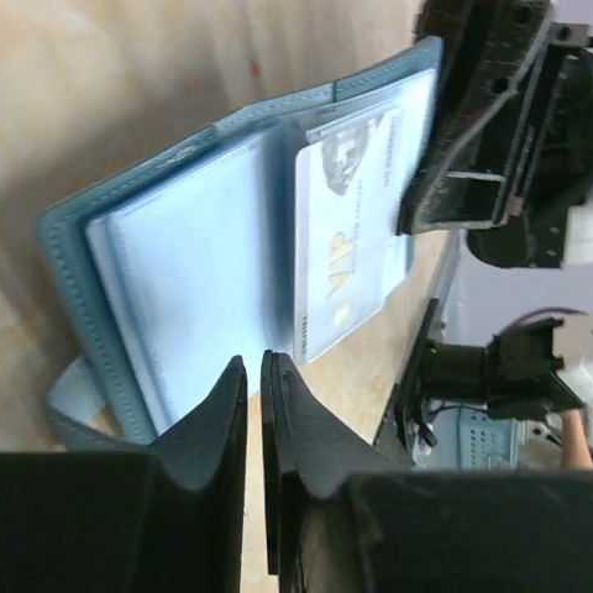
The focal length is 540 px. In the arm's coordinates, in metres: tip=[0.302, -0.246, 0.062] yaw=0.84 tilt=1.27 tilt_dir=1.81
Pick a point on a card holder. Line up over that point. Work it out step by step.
Card holder: pixel (88, 247)
Spot straight below the gripper: (204, 362)
Error right in the picture ≈ -0.047 m
Error up in the picture ≈ 0.028 m
Picture right, in the arm's axes = (cos(yaw), sin(yaw)) = (cos(0.84), sin(0.84)) = (0.667, 0.745)
Picture up, in the arm's axes = (-sin(yaw), cos(yaw)) = (-0.745, 0.667)
Move = error right × picture right + error up × picture up = -0.047 × (0.667, 0.745) + 0.028 × (-0.745, 0.667) = (-0.052, -0.016) m
New position = tip + move = (0.302, -0.246) + (-0.052, -0.016) = (0.250, -0.262) m
Length of the move = √((-0.052)² + (-0.016)²) = 0.054 m
Already lined up (within 0.02 m)? 0.054 ≥ 0.02, so no
